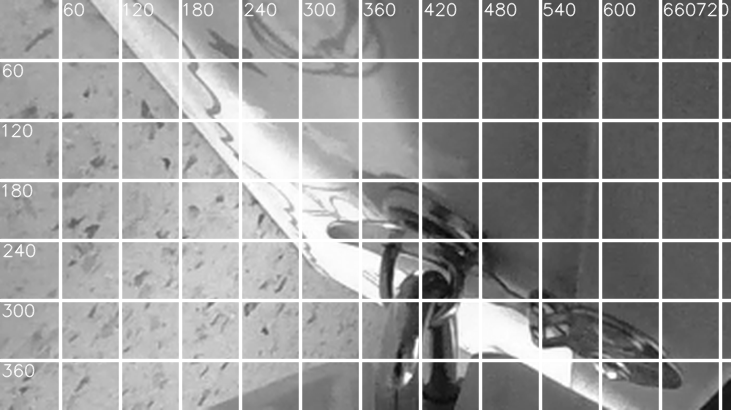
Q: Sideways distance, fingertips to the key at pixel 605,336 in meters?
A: 0.023 right
